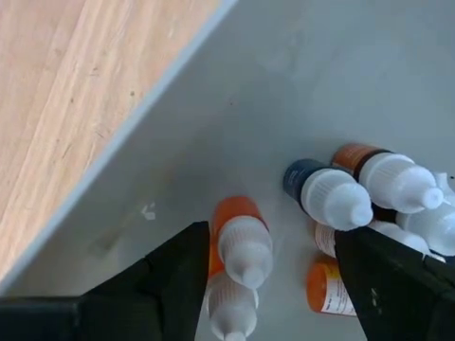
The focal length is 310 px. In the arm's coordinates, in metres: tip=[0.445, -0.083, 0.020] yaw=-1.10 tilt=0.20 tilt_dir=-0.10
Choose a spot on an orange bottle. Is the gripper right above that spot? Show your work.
Orange bottle: at (238, 241)
Where the gripper would land: (269, 226)
Gap right in the image ≈ -0.013 m
Gap up in the image ≈ 0.002 m
Image right, in the arm's axes = (cos(yaw), sin(yaw)) = (cos(-1.10), sin(-1.10)) = (0.454, -0.891)
Image up, in the arm's axes = (-sin(yaw), cos(yaw)) = (0.891, 0.454)
Move = gap right * image right + gap up * image up = -0.013 * (0.454, -0.891) + 0.002 * (0.891, 0.454) = (-0.004, 0.012) m
Target = tip + move = (0.445, -0.083) + (-0.004, 0.012) = (0.441, -0.071) m
Length of the move = sqrt((-0.004)^2 + 0.012^2) = 0.013 m
Lined up (within 0.02 m)? 0.013 < 0.02, so yes
